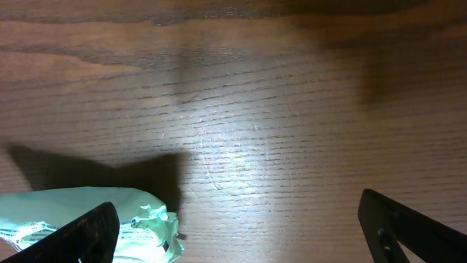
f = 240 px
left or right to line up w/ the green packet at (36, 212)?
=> Left
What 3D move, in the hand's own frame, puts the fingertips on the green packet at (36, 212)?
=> Left: 11.3 cm, down: 2.9 cm, forward: 3.1 cm
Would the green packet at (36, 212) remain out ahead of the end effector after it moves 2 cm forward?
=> Yes
